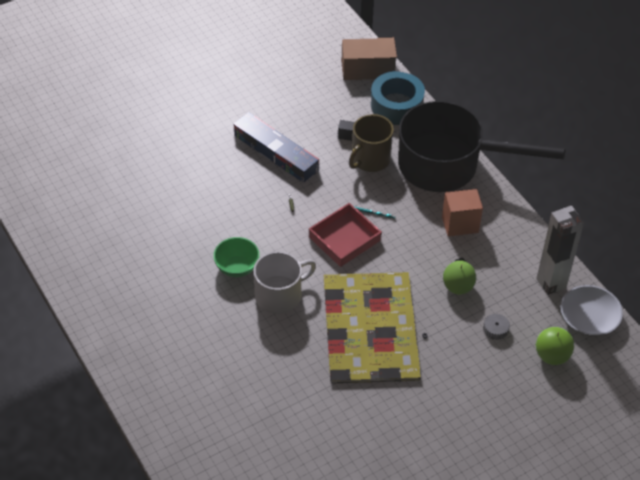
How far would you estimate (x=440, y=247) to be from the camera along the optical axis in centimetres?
261.1

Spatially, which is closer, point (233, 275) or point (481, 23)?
point (233, 275)

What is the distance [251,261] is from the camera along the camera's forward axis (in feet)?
8.435

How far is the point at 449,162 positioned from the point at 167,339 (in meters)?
0.659

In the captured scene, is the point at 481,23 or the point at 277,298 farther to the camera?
the point at 481,23

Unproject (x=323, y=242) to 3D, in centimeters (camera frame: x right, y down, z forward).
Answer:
(0.7, 0.5, 258.0)

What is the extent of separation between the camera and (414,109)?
2.722 m

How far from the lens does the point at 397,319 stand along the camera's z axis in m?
2.486

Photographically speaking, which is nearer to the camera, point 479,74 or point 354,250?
point 354,250

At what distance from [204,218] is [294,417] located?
1.628 ft

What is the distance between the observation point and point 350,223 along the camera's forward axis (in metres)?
2.642

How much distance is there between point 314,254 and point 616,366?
61.4 centimetres

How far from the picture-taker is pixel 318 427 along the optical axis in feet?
7.708

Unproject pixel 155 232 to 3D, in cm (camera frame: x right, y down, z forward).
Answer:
(-32.6, -1.5, 262.4)

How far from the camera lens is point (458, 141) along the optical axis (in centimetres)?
278.6

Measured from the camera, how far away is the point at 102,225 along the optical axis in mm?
2634

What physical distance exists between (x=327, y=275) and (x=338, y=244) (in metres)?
0.087
